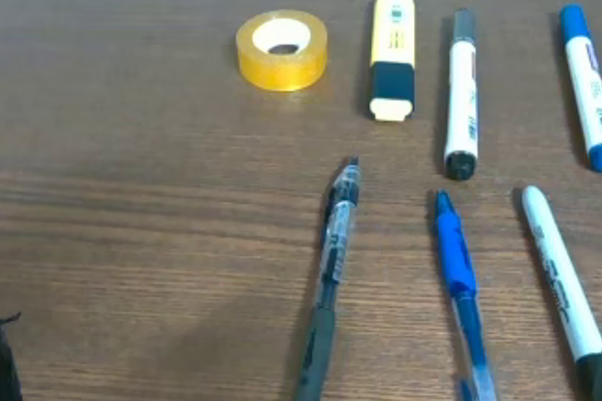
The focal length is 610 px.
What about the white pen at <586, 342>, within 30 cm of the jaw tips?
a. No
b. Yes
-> b.
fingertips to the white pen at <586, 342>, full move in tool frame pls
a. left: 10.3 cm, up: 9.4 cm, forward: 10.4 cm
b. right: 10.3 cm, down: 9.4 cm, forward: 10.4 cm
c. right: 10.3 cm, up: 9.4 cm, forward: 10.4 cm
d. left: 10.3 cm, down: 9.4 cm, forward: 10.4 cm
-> b.
